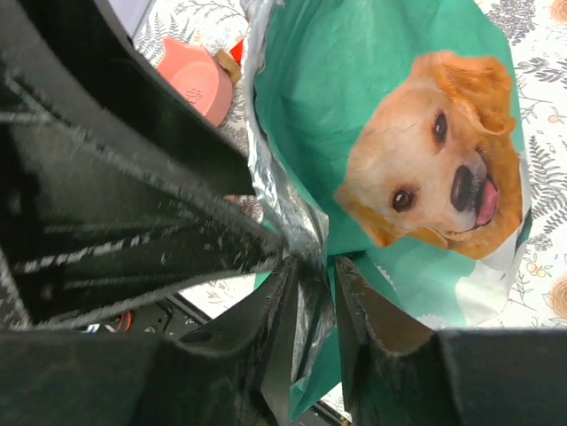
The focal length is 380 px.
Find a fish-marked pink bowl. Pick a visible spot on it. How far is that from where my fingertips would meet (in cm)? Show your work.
Where the fingertips would meet: pixel (316, 264), depth ≈ 14.9 cm
Fish-marked pink bowl: pixel (190, 70), depth ≈ 55.6 cm
Forward = object depth − fingertip depth = 55.6 − 14.9 = 40.7 cm
Right of the fingertips ≈ -18.5 cm
Down from the fingertips ≈ -23.2 cm
Total distance = √(forward² + right² + down²) = √(40.7² + (-18.5)² + (-23.2)²) = 50.4 cm
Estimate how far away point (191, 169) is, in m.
0.171
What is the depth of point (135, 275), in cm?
12.4
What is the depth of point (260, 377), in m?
0.066
